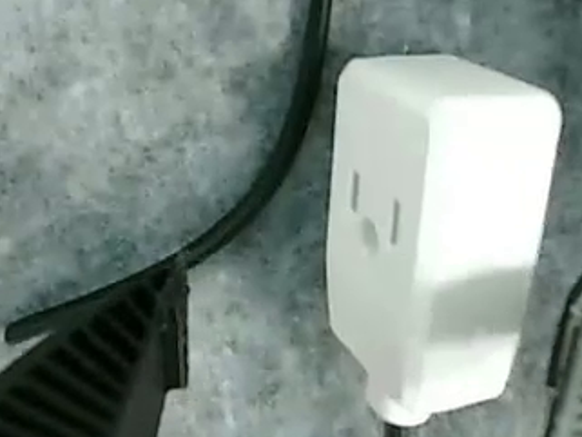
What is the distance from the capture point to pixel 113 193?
139 millimetres

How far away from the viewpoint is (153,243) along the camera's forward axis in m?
0.14

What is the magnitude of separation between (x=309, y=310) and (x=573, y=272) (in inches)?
1.82

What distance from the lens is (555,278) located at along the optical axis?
14.7cm

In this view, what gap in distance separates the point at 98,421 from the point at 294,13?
67 mm

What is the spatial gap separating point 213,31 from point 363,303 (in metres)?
0.05

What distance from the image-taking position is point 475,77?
11.3cm

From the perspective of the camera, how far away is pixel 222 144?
0.14m

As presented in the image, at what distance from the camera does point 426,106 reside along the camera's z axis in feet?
0.34

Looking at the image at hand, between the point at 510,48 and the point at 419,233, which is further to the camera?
the point at 510,48

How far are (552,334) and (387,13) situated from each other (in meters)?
0.07

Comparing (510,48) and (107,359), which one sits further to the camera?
(510,48)

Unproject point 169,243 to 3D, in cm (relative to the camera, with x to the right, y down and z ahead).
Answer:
(-2.1, 0.4, 14.3)

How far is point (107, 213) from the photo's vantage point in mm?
140

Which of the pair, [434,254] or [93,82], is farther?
[93,82]

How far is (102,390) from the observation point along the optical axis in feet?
0.33

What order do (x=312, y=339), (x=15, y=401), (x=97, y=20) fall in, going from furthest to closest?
(x=312, y=339) → (x=97, y=20) → (x=15, y=401)

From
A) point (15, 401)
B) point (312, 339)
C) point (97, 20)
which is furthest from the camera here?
point (312, 339)

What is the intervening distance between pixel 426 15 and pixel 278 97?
26 millimetres

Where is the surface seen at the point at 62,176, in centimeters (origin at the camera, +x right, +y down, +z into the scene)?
(-3.9, -0.7, 13.7)

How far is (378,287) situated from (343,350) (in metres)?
0.04

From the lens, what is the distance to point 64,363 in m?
0.10

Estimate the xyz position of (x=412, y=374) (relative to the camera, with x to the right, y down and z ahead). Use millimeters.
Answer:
(17, 22, 117)
